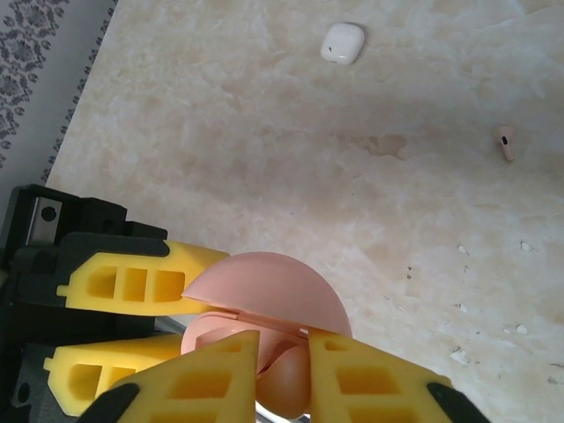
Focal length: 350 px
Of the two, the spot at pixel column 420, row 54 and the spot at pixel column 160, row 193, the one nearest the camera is the spot at pixel column 420, row 54.
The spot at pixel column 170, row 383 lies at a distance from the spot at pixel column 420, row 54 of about 41cm.
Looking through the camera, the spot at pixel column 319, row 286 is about 10cm away.
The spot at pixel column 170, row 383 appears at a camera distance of 7cm.
